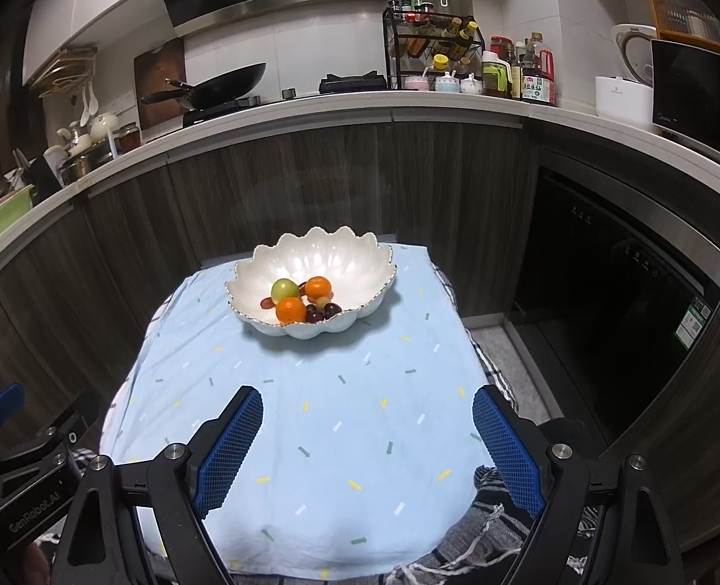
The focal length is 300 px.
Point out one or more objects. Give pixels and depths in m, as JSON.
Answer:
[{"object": "oranges", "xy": [291, 309], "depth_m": 0.445}, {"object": "black oven", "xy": [607, 321], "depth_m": 0.497}]

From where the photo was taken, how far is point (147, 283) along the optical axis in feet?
2.74

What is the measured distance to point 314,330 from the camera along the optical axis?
401 millimetres

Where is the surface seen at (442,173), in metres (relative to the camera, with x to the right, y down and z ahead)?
(0.213, -0.313, 0.724)

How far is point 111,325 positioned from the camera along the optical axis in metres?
0.77

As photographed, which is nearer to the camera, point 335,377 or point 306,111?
point 335,377

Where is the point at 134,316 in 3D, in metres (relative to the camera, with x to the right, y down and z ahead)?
(-0.855, 0.079, 0.907)

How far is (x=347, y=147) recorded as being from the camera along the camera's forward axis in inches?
26.53

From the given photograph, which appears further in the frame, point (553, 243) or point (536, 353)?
point (536, 353)

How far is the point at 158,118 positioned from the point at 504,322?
1.69 metres

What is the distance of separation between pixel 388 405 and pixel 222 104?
946 millimetres

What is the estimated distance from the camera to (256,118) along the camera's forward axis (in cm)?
58.7

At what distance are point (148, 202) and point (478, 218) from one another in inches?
37.62

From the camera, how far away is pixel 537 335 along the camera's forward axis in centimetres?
81.0

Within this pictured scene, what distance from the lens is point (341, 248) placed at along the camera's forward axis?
0.59 m

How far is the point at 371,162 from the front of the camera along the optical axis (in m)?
0.70

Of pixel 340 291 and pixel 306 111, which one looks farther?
pixel 306 111

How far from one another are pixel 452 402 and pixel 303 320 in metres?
0.25
